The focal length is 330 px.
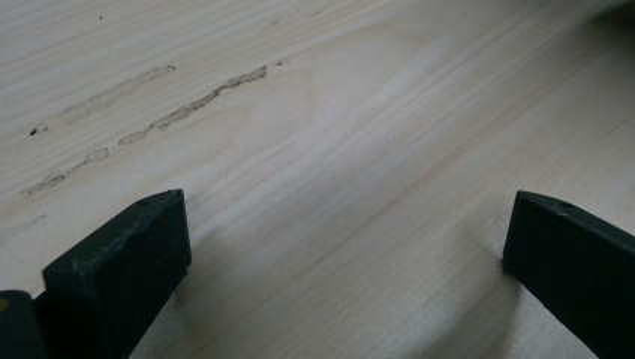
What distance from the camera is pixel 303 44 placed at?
14.2 centimetres

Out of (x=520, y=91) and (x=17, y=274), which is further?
(x=520, y=91)

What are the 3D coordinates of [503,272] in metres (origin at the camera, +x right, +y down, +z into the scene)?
(0.058, 0.029, 0.100)

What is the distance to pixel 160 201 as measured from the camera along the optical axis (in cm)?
7.7

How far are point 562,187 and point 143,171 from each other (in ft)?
0.48

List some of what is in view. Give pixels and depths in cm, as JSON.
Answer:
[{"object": "desk", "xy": [337, 112], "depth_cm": 12.5}]

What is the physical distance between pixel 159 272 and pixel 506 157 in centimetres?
11.7

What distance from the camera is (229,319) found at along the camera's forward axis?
94 millimetres

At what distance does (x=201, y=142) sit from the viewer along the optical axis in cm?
11.9

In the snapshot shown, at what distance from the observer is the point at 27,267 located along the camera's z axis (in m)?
0.10

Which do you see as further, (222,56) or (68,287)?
(222,56)

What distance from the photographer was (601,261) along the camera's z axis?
0.06 meters

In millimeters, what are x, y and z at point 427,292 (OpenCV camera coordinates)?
(33, 34, 97)

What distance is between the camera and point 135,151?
11.7 centimetres

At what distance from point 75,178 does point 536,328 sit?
0.15 m

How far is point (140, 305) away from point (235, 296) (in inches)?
1.36

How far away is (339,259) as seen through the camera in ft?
0.33

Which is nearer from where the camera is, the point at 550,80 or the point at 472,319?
the point at 472,319
